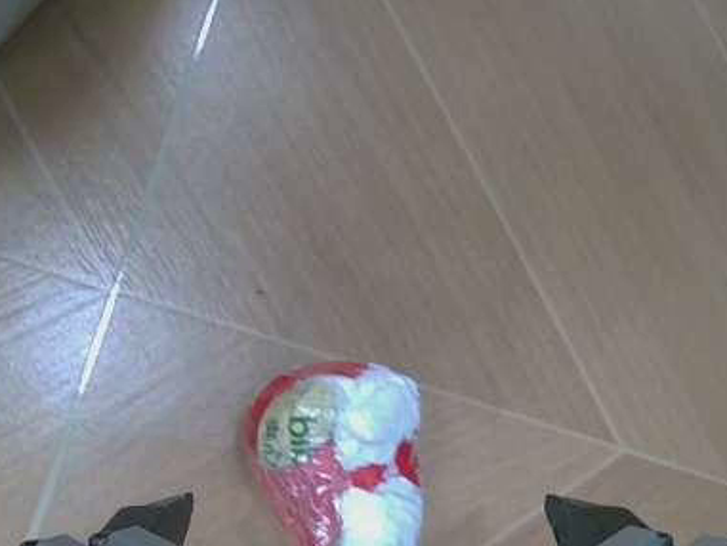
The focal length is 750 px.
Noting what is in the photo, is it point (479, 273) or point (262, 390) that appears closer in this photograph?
point (262, 390)

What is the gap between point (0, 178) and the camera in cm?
25.1

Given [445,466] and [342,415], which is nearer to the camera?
[342,415]

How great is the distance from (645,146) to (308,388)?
0.191 m

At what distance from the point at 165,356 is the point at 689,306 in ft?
0.702

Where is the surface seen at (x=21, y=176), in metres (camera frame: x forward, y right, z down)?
(0.252, -0.116, -0.033)

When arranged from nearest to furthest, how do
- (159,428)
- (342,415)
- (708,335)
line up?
(342,415), (159,428), (708,335)

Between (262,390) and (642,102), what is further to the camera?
(642,102)

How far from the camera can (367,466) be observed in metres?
0.217

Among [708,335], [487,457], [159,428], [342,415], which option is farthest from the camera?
[708,335]

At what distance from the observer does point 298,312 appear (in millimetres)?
270

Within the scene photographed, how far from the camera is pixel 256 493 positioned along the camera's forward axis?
253 mm

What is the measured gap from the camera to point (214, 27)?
28.3cm

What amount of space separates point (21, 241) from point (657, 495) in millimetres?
256

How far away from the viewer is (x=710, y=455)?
0.304m

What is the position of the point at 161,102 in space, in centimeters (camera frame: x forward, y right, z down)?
(27.2, -7.3, -6.1)

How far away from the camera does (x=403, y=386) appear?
0.230 meters

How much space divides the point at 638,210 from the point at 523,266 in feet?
0.196

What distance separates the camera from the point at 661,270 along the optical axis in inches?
12.42

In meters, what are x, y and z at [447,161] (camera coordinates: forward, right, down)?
(0.298, 0.032, -0.043)

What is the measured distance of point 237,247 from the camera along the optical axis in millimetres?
268

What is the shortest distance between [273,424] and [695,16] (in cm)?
26.8

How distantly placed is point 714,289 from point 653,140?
0.068 meters
